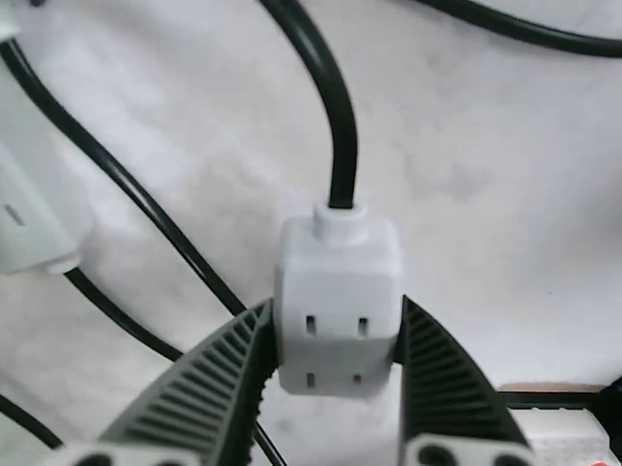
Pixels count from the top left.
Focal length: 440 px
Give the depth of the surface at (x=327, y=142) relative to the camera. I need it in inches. Roughly 5.2 inches.
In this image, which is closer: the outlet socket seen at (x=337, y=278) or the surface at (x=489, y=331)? The outlet socket seen at (x=337, y=278), by the look of it.
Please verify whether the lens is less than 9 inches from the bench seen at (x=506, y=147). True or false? true
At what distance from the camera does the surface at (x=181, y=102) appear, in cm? I'd say 12.1 centimeters.
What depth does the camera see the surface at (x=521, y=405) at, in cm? Maybe 21.2 centimeters.
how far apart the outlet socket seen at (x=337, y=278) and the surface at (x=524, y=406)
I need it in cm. About 16.4 centimeters.
